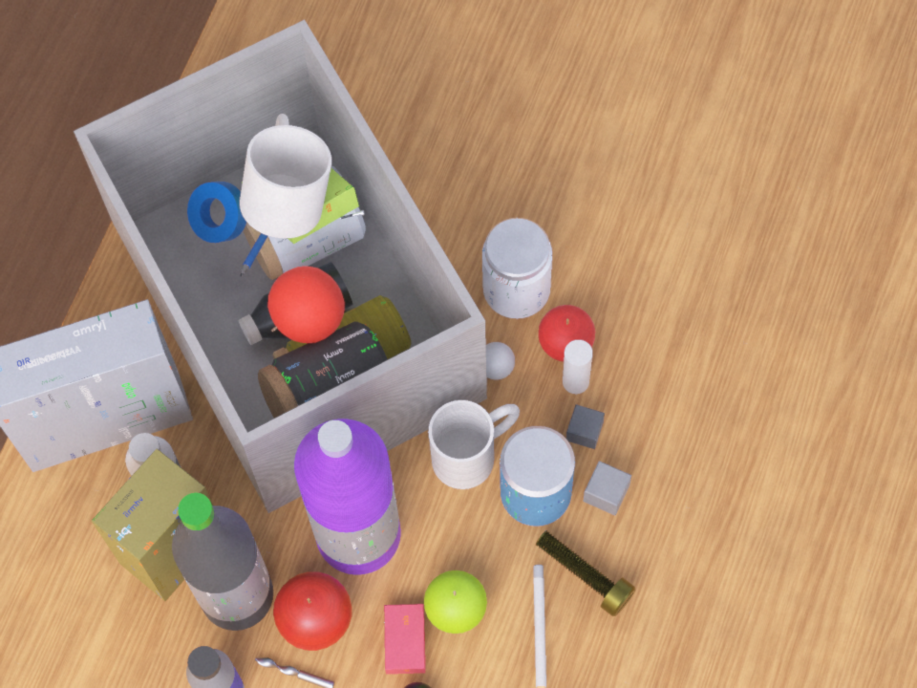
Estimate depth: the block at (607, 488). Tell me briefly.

Roughly 2.07 m.

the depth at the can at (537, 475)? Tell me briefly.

Maybe 2.00 m.

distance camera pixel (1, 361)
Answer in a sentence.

It's about 1.97 m away.

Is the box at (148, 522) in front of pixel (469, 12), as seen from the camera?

yes

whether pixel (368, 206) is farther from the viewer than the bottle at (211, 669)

yes

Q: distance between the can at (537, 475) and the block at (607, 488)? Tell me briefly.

Around 0.10 m, point to point.

